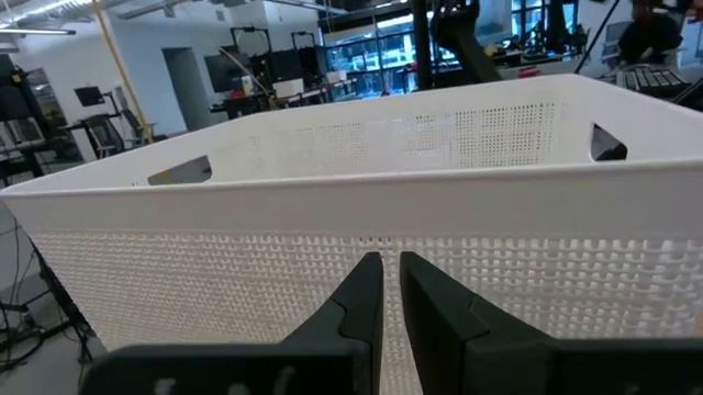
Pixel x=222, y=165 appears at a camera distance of 40.0cm.
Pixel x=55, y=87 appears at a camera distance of 452.8cm.
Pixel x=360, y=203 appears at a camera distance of 13.1cm.
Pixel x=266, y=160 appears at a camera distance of 46.3cm.
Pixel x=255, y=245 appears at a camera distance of 15.9cm.
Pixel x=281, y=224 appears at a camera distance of 14.9cm.
